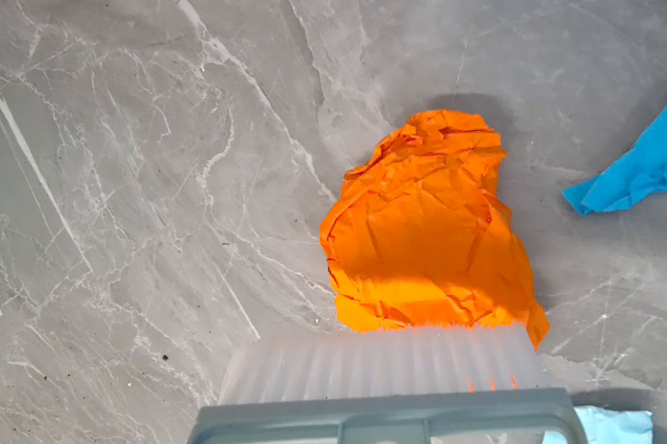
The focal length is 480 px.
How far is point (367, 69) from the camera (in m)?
0.237
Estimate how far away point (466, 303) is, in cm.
19.7
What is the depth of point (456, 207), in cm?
20.2
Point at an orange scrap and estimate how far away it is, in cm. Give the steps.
Pixel: (425, 252)
Opposite edges: (328, 266), (510, 221)
Apparent size = √((510 - 328)² + (266 - 221)²) = 187 px
Actual size ≈ 8.1 cm
Depth = focal length · actual size / apparent size = 480 · 8.1 / 187 = 20.8 cm
